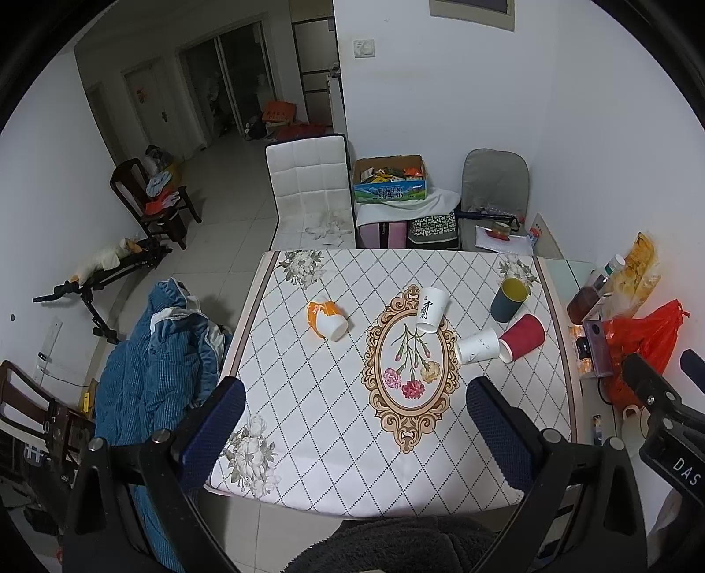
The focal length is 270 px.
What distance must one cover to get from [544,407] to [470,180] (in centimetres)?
113.8

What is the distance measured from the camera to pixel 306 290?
714mm

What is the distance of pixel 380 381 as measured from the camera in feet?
1.814

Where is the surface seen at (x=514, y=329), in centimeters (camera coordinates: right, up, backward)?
(36.0, -7.2, -52.3)

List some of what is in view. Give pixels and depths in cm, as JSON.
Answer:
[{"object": "blue jacket", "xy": [150, 379], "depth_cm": 79.3}, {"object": "cardboard box", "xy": [390, 179], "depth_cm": 121.5}, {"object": "plain white cup", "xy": [478, 346], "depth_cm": 51.4}, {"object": "orange-and-white cup", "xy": [327, 318], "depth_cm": 58.2}, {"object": "patterned table", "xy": [331, 423], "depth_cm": 50.6}, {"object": "red cup", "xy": [522, 338], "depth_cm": 50.3}]

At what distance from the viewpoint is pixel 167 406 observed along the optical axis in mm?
766

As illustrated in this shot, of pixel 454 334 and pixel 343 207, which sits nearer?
pixel 454 334

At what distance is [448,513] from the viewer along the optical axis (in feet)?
1.210

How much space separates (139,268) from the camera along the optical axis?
191.6 centimetres

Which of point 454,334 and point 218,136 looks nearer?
point 454,334

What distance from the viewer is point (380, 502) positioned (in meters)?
0.400

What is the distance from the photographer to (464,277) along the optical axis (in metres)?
0.694

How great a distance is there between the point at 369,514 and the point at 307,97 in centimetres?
425.1

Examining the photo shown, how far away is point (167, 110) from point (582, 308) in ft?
16.572

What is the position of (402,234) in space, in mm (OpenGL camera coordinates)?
(241, 309, -1284)

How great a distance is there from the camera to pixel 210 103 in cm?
332.8

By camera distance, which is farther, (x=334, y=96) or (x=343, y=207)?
(x=334, y=96)

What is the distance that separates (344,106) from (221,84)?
13.067 feet
